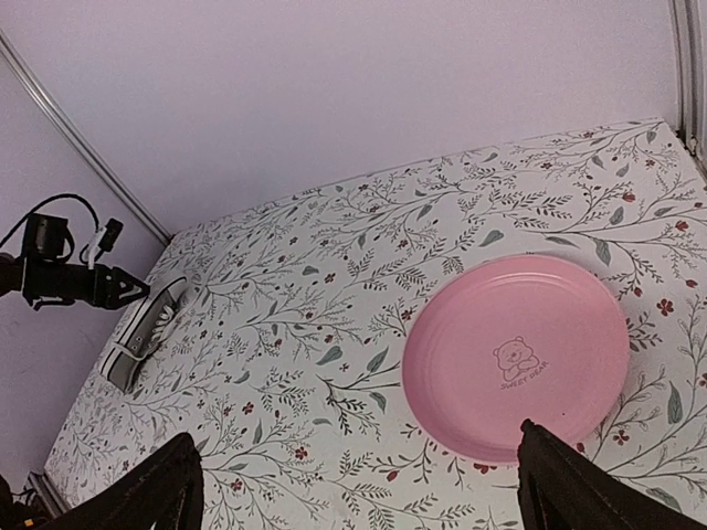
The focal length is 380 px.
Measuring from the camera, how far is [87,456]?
49.2 cm

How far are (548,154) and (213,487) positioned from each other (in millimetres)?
594

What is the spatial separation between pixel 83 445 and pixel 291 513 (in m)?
0.51

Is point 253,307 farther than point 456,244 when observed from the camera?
Yes

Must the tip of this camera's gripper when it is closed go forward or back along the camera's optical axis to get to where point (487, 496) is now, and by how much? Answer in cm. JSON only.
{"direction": "forward", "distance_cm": 14.2}

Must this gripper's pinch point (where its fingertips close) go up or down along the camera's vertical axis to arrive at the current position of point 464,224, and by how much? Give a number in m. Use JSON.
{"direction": "up", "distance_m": 0.099}

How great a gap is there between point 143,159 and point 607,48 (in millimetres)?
929

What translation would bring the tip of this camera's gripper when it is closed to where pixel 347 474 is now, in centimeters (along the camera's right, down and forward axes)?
(-0.8, 13.7, 20.9)

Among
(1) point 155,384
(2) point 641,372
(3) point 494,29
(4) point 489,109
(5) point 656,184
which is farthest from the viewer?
(1) point 155,384

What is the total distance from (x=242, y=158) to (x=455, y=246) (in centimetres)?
47.2

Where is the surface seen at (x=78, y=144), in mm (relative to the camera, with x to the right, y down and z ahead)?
(-710, -306, 755)

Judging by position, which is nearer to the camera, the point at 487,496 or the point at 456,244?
the point at 487,496

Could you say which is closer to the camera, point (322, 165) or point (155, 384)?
point (155, 384)

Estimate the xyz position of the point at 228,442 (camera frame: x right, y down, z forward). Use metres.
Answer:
(-0.148, 0.209, 0.389)

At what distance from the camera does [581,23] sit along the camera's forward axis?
34.8 cm

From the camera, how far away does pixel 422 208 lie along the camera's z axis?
509 millimetres

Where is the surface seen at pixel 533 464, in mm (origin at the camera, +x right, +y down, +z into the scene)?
(48, 55, 85)

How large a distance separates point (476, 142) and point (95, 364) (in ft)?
2.95

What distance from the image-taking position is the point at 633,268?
0.957 ft

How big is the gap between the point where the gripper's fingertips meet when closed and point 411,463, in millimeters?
227

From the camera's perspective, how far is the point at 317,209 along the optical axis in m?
0.65

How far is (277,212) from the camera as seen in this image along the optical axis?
0.72 m

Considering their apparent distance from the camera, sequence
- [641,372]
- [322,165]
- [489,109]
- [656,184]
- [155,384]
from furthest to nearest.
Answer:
[322,165] → [155,384] → [489,109] → [656,184] → [641,372]

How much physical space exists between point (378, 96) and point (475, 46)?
165 mm

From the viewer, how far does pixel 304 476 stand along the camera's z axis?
31.9 cm

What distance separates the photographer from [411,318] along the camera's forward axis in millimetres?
391

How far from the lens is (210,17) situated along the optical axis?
18.76 inches
